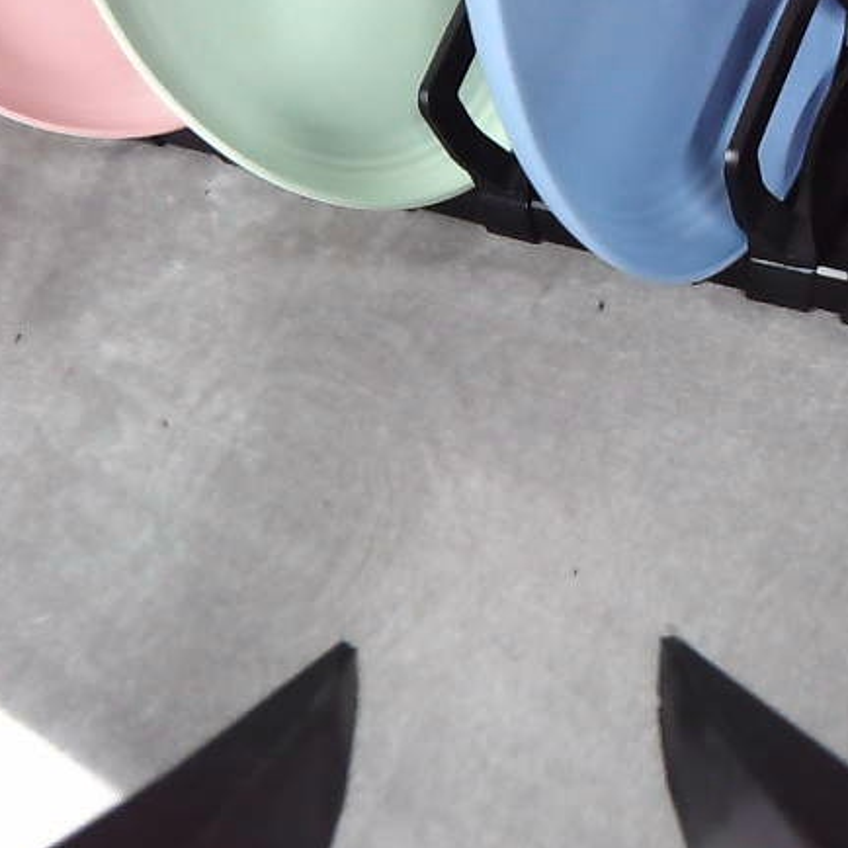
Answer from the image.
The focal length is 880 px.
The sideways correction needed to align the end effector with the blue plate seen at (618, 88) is 0.033 m right.
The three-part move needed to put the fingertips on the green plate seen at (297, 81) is 0.079 m left, 0.084 m up and 0.265 m forward.
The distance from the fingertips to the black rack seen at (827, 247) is 0.239 m.
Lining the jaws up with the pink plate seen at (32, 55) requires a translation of 0.207 m left and 0.097 m up.
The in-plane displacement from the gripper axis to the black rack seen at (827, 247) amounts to 0.112 m right and 0.029 m up.
